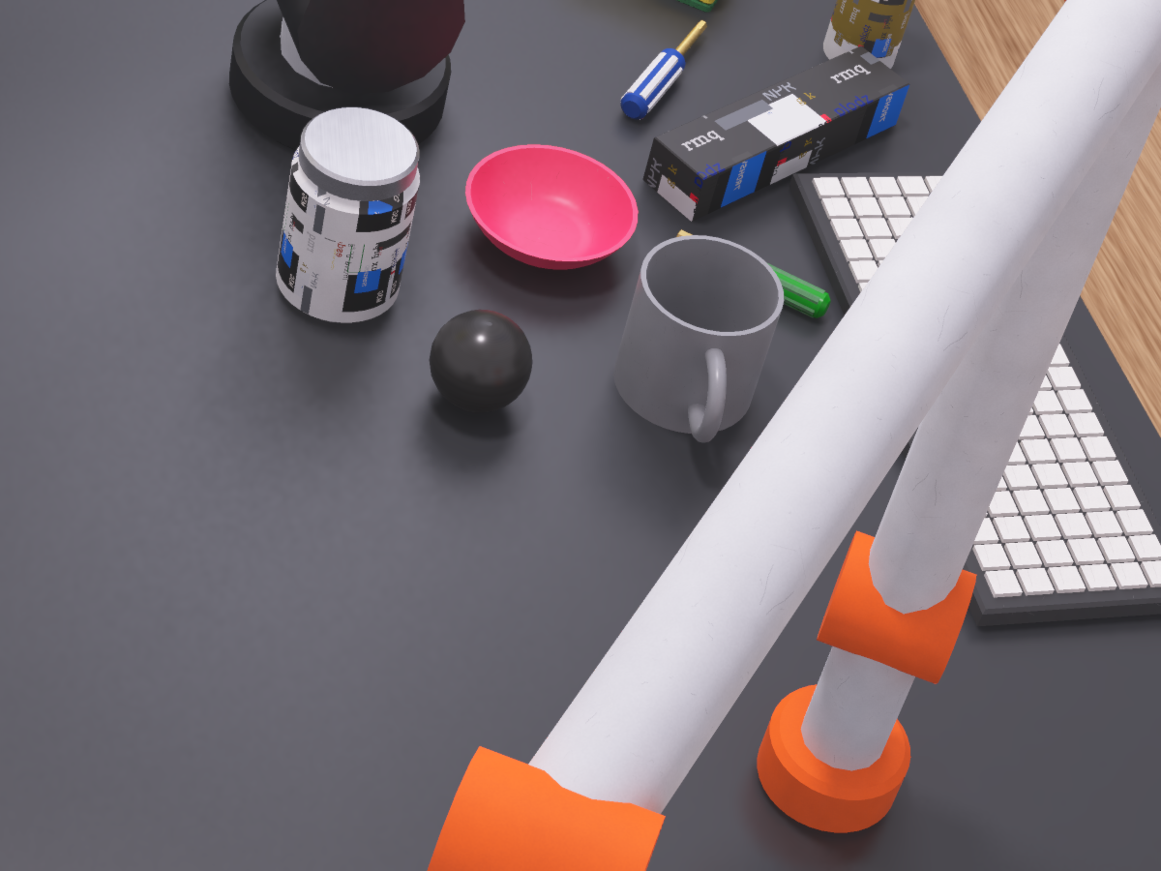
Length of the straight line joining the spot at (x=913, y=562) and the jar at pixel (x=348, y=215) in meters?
0.41 m
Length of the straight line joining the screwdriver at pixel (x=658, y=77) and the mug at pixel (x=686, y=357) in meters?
0.30 m
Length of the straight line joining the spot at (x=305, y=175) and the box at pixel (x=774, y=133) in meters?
0.34 m
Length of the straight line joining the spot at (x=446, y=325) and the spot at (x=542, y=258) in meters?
0.10 m
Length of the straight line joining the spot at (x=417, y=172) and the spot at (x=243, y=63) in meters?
0.19 m
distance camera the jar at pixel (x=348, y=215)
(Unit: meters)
1.45 m
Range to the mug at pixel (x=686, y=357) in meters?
1.46 m
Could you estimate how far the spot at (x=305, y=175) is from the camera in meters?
1.45 m
